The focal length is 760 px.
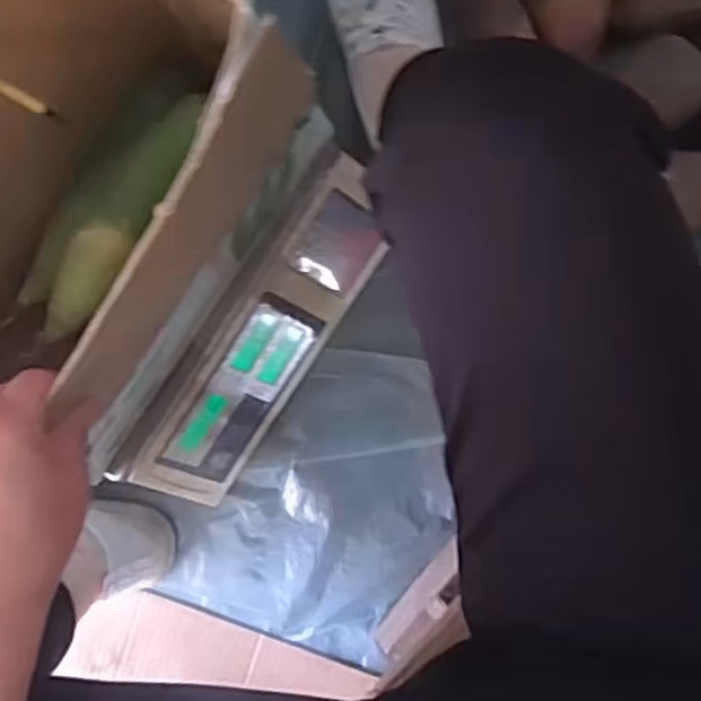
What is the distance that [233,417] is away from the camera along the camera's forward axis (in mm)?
695

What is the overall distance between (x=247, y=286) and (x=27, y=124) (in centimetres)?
20.4

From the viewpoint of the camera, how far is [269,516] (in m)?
0.740

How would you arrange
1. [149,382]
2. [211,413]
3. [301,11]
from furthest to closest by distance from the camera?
[301,11], [211,413], [149,382]

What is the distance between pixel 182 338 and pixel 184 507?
21.6 cm

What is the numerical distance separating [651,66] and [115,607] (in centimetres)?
71.9

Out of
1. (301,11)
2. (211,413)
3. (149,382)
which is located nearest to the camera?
(149,382)

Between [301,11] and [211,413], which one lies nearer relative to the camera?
[211,413]

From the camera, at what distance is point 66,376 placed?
36.7 cm

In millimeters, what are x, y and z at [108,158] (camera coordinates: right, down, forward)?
(-184, -148, 581)

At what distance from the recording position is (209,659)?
76.2cm

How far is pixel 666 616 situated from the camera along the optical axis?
0.329 m

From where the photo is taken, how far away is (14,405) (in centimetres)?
36.0

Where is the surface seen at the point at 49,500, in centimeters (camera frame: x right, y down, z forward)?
(-13.7, 6.7, 35.3)

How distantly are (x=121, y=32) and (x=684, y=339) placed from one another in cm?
43.0

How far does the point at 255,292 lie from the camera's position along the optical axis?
641 millimetres

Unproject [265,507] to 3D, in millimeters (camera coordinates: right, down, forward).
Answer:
(-80, 148, 738)

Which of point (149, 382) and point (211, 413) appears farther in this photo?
point (211, 413)

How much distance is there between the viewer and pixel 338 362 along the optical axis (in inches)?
30.13

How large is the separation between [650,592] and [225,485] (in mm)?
468

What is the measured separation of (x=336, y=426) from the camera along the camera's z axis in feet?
2.417

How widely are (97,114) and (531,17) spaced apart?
0.371m
